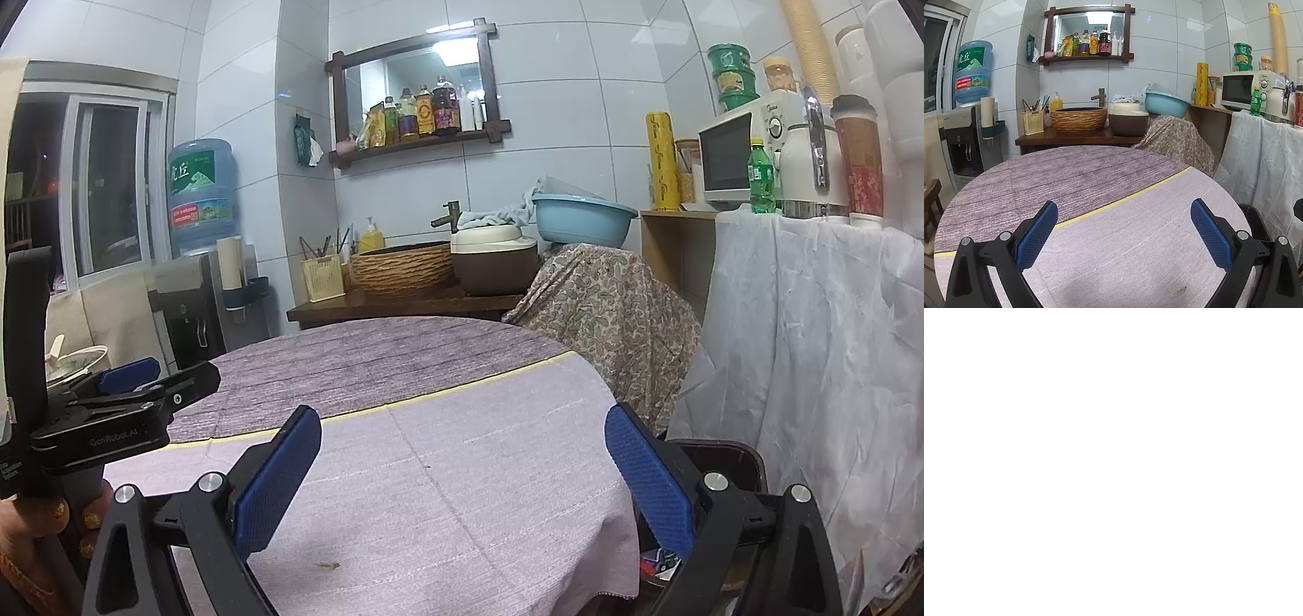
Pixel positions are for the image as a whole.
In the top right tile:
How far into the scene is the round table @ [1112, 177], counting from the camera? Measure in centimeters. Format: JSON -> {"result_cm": 47}
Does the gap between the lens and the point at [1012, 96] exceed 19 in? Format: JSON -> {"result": true}
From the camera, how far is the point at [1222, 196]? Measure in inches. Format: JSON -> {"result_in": 14}
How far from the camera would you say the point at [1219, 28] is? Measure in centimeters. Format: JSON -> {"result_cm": 87}
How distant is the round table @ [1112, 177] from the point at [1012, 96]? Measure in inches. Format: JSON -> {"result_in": 35}
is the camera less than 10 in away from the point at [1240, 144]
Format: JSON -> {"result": false}
